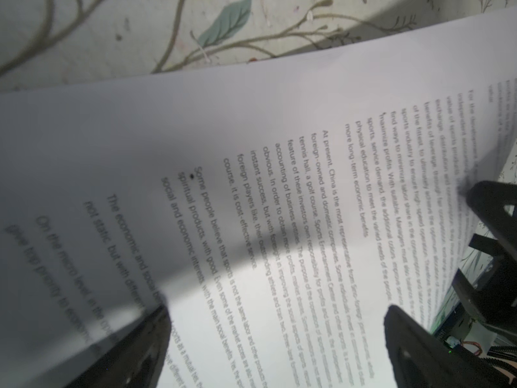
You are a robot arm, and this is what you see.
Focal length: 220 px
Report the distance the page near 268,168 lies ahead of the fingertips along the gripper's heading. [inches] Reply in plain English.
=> The approach-axis offset between the TCP and the page near 268,168 is 1.3 in.
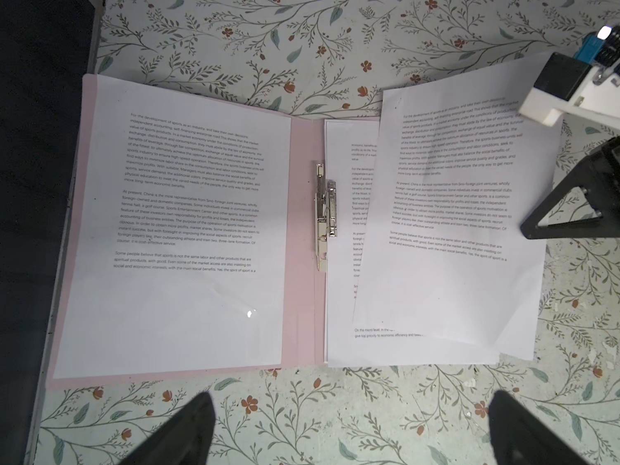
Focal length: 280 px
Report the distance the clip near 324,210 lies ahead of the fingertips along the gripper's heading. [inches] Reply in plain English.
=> The approach-axis offset between the TCP and the clip near 324,210 is 11.2 in.
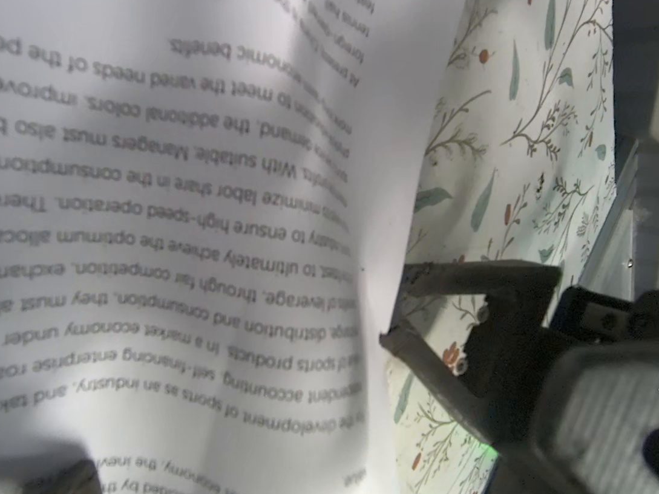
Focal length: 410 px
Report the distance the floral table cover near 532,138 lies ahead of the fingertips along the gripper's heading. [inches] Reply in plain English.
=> The approach-axis offset between the TCP and the floral table cover near 532,138 is 6.5 in.
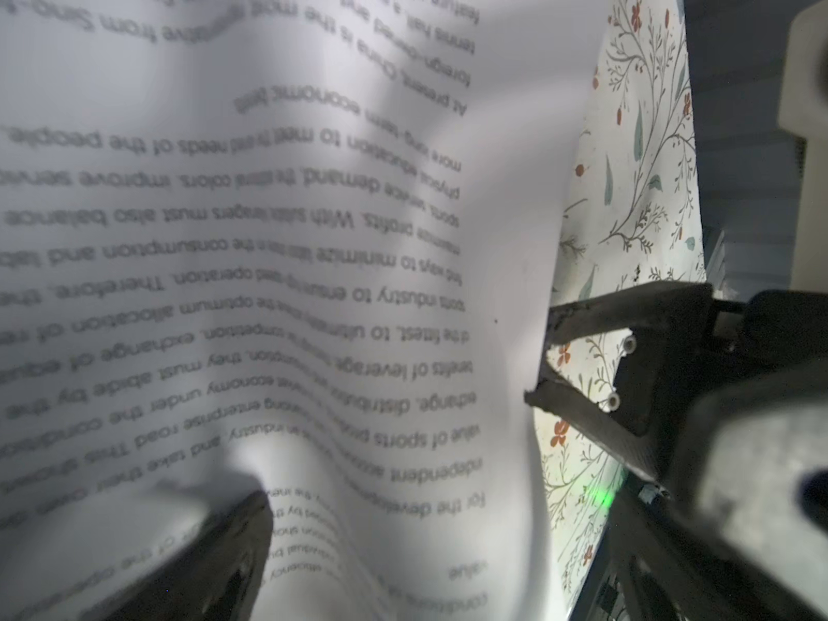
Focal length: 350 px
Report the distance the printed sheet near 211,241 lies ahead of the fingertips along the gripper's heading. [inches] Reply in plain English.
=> The approach-axis offset between the TCP and the printed sheet near 211,241 is 0.4 in.
